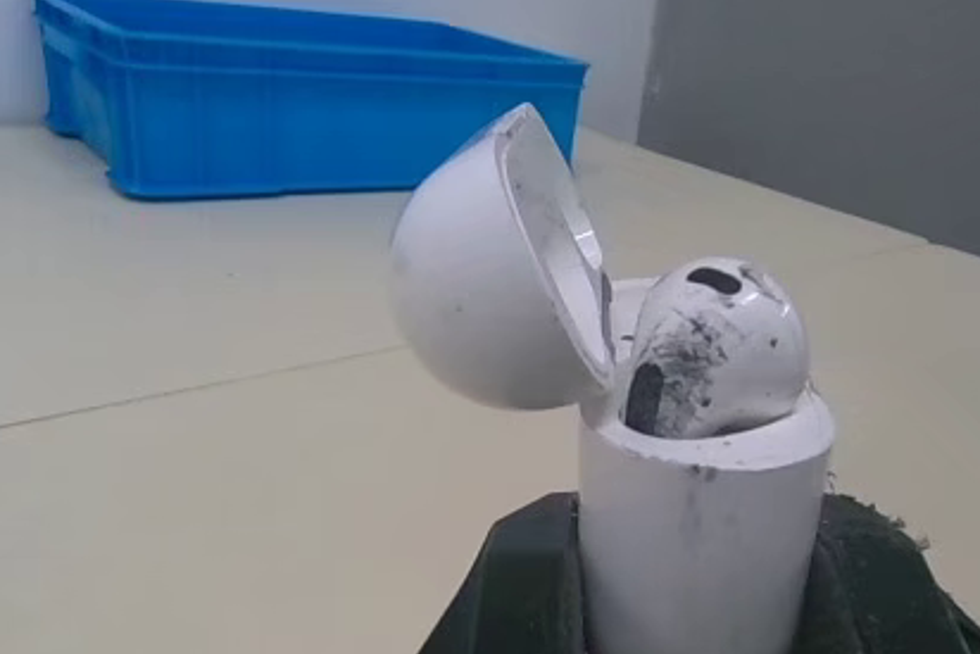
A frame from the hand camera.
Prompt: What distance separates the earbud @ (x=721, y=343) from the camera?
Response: 7.0 cm

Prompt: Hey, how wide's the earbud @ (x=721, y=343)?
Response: 1.4 cm

